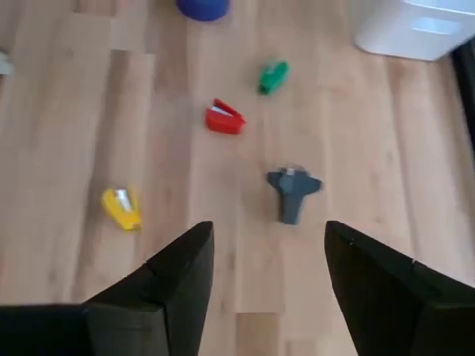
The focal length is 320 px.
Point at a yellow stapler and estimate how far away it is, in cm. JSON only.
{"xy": [121, 209], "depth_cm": 26.2}
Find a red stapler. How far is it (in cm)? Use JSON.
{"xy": [226, 117], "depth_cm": 30.6}
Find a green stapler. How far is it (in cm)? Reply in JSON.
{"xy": [272, 75], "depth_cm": 33.0}
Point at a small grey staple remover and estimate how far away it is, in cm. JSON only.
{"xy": [292, 189], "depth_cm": 27.0}
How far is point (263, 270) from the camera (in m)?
0.28
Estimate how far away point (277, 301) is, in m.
0.28
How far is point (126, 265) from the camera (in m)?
0.27
